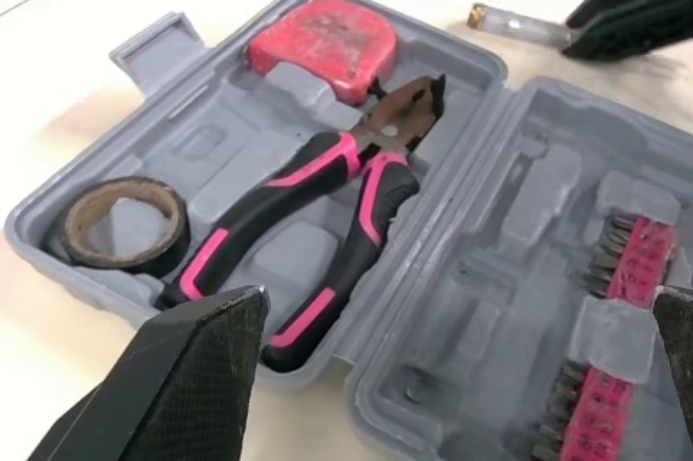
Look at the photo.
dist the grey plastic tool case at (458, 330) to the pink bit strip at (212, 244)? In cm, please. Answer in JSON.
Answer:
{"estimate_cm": 9.0}
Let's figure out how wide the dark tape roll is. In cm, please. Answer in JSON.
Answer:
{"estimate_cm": 4.4}
